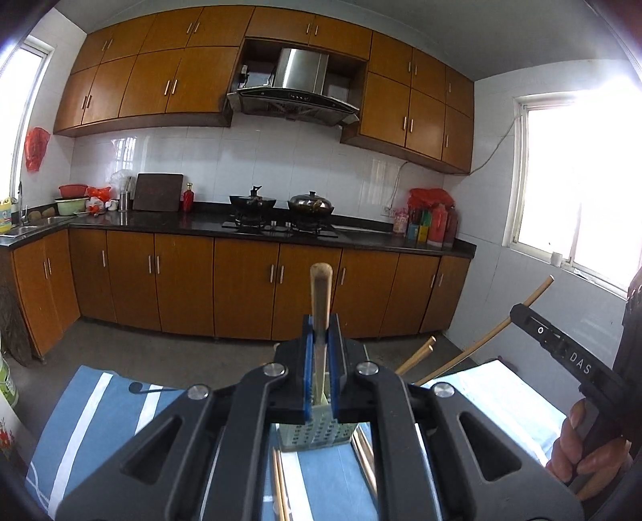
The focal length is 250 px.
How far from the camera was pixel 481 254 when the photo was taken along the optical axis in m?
1.69

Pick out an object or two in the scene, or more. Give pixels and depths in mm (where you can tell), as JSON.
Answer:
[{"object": "kitchen counter", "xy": [209, 224], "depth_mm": 1388}, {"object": "blue striped tablecloth", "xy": [100, 405]}]

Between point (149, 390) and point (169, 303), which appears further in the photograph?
point (169, 303)

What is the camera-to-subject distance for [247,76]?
4.811 feet

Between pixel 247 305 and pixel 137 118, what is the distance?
152.7 cm

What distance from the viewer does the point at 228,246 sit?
4.281ft

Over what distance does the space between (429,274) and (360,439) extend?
1.54 meters

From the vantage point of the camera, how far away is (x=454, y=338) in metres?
1.88

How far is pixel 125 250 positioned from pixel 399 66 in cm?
228.9

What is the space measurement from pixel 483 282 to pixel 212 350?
2.04 metres

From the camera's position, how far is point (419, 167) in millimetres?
2051

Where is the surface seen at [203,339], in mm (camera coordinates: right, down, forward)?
(-789, 529, 1478)

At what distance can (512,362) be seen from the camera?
4.113ft

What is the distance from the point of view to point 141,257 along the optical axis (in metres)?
1.18

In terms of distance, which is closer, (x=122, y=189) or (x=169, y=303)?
(x=169, y=303)

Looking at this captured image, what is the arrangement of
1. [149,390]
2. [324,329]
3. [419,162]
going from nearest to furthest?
1. [324,329]
2. [149,390]
3. [419,162]

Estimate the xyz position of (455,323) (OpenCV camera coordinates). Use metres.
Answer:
(1.186, 0.543, 1.893)

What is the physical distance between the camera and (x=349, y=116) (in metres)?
1.48
